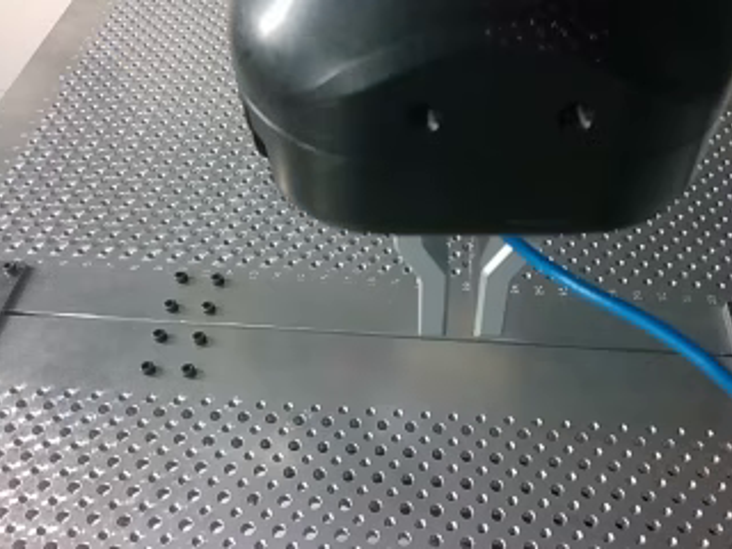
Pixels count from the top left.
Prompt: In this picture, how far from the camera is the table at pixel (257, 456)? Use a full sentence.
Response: From the look of it, the table at pixel (257, 456) is 0.478 m from the camera.

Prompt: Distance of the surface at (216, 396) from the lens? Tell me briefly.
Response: The depth of the surface at (216, 396) is 0.511 m.

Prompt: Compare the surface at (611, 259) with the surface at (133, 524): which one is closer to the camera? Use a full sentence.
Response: When the surface at (611, 259) and the surface at (133, 524) are compared by distance to the camera, the closer is the surface at (133, 524).

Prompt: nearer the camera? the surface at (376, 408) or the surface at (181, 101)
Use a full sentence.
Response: In the comparison between the surface at (376, 408) and the surface at (181, 101), the closer to the camera is the surface at (376, 408).

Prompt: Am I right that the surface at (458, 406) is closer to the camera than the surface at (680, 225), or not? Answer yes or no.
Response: Yes

